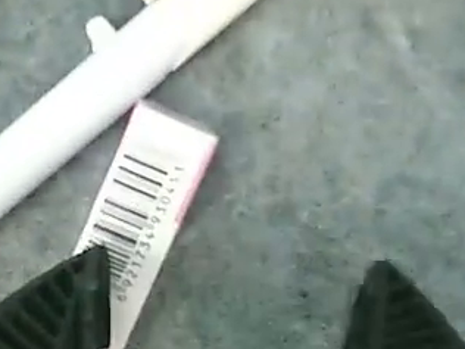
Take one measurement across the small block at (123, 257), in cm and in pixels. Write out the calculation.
Real size ≈ 1.6 cm
Endpoints: (78, 237), (158, 273)
Size in pixels = √((158 − 78)² + (273 − 237)²) = 88 px
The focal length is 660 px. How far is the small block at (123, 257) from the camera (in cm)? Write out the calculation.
Depth = focal length × real size / size in pixels = 660 × 1.6 / 88 = 12.0 cm
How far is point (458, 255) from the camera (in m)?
0.135
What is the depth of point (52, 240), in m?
0.136
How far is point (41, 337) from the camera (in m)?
0.103
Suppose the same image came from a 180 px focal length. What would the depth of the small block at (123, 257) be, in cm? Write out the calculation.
Depth = focal length × real size / size in pixels = 180 × 1.6 / 88 = 3.3 cm
